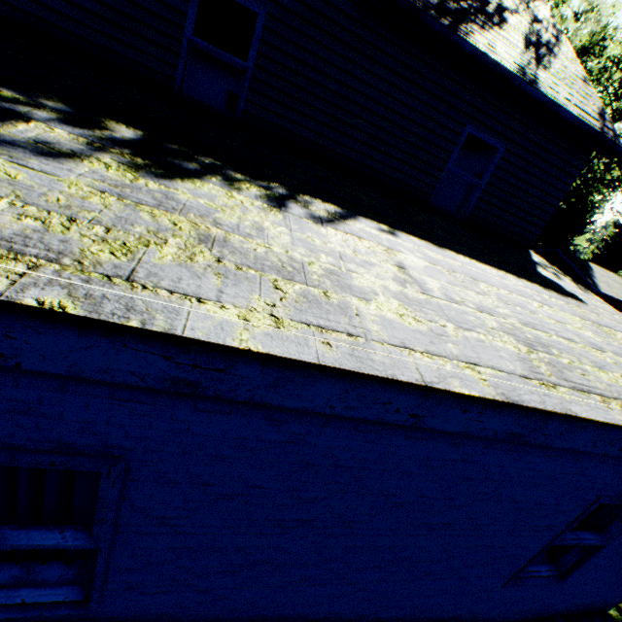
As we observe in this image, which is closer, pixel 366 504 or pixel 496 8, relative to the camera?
pixel 366 504

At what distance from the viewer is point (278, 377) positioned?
4.85 feet

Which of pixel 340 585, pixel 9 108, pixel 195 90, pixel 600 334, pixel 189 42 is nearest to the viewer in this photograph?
pixel 9 108

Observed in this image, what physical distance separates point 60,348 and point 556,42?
12040 mm

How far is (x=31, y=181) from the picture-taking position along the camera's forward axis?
1567 millimetres

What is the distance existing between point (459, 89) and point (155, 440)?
23.3 feet

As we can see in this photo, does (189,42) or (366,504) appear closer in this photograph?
(366,504)

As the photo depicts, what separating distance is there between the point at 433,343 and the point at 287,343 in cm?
102

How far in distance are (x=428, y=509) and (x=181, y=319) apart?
2.39 metres

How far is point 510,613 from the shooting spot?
3994 millimetres

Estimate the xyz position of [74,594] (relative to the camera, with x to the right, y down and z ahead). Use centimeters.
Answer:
(-165, 197, 217)

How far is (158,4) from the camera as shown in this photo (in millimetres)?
4418

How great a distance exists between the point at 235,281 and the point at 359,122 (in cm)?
528

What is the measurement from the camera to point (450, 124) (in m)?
5.89

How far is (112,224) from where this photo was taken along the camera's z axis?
1551 mm

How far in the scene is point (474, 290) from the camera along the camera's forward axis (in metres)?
3.14

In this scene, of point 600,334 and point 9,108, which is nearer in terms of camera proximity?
point 9,108

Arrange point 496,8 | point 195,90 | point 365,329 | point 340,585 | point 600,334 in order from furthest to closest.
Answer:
1. point 195,90
2. point 496,8
3. point 600,334
4. point 340,585
5. point 365,329

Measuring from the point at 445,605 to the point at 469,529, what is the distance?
5.08 ft

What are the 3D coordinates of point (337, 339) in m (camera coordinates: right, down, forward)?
(0.13, 0.14, 1.55)

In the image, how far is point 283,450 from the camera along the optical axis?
180 centimetres

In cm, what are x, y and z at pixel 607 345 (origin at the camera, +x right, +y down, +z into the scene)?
(336, 39, 352)

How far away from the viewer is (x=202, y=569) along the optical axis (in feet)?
7.21
